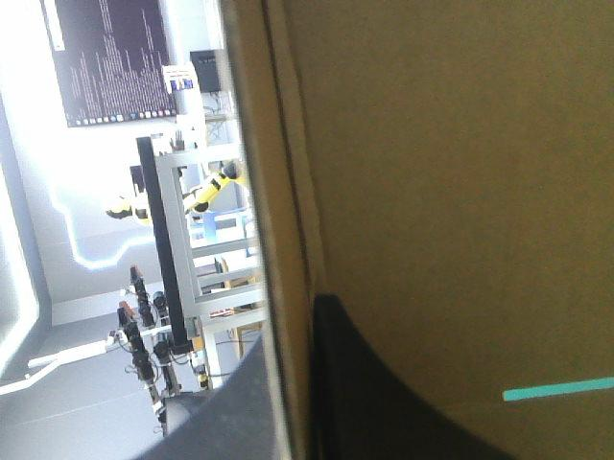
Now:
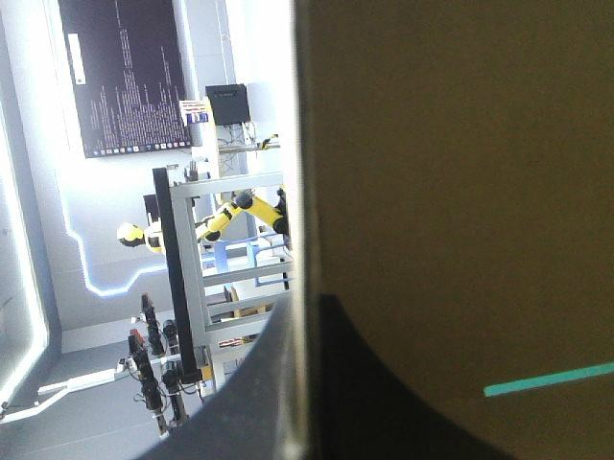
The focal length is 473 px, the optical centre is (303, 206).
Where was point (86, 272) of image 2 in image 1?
[74, 244]
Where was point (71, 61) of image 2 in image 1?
[48, 26]
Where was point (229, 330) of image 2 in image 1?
[220, 301]
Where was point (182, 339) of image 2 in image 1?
[172, 311]
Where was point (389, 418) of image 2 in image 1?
on the gripper
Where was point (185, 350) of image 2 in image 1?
[176, 321]
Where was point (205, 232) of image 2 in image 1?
[194, 203]
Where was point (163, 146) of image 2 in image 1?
[148, 114]
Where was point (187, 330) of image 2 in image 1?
[177, 301]
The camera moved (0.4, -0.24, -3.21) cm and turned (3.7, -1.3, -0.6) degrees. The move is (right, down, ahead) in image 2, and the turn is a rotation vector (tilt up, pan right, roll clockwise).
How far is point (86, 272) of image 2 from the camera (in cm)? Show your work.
In image 1: (74, 244)
Lens distortion: small
Without the rotation = (74, 244) rotated by (-3.7, 1.3, 0.6) degrees = (85, 272)
Parallax in x = 85 − 86 = -1 px, too small to triangulate
Estimated depth ≈ 443.5 cm
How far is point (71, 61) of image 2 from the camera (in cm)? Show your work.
In image 1: (48, 26)
Lens distortion: small
Without the rotation = (48, 26) rotated by (-3.7, 1.3, 0.6) degrees = (69, 60)
Parallax in x = 69 − 71 = -2 px, too small to triangulate
Estimated depth ≈ 414.8 cm
